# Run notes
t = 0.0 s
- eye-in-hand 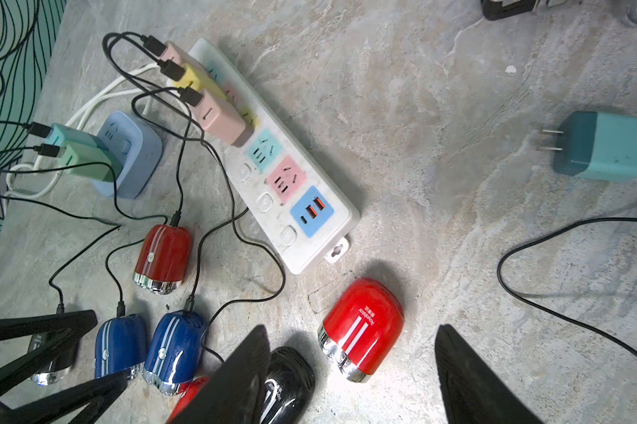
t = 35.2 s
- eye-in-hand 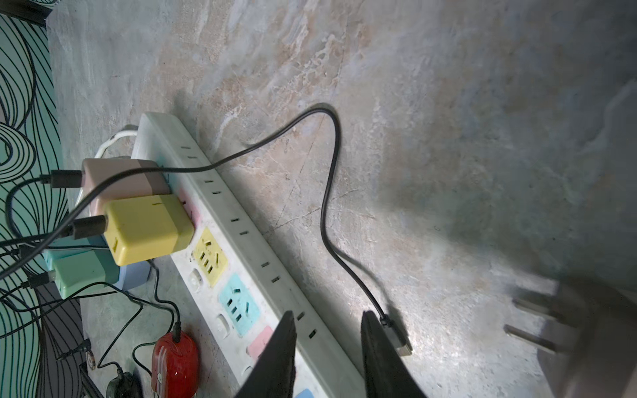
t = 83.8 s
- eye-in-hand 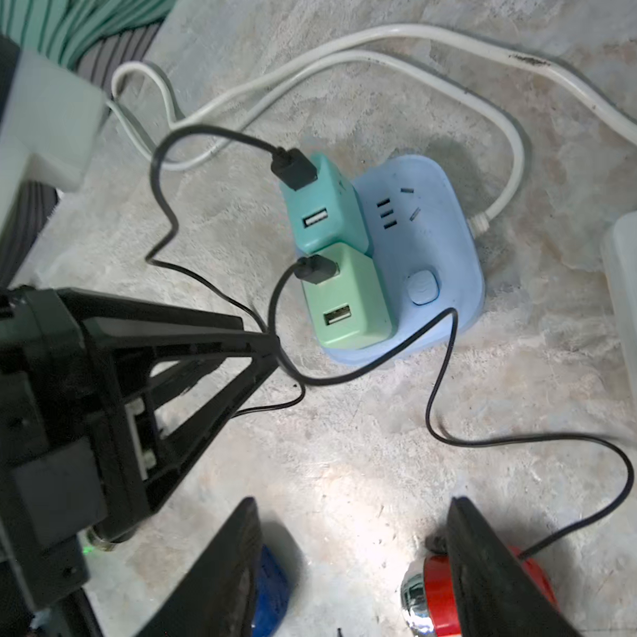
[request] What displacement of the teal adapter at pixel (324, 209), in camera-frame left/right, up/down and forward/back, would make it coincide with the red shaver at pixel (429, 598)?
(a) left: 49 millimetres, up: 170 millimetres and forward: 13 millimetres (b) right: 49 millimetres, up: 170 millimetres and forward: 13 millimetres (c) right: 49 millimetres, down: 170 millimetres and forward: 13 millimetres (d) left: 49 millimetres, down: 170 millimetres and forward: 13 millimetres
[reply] (c) right: 49 millimetres, down: 170 millimetres and forward: 13 millimetres
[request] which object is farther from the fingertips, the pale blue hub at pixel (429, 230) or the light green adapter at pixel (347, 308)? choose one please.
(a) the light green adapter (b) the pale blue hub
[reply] (b) the pale blue hub
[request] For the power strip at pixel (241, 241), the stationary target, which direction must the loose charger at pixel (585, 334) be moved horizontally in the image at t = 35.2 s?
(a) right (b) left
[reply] (b) left
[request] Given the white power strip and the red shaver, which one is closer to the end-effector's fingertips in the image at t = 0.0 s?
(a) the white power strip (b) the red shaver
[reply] (b) the red shaver
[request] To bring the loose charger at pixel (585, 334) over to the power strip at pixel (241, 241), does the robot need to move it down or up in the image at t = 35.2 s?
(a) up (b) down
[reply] (a) up
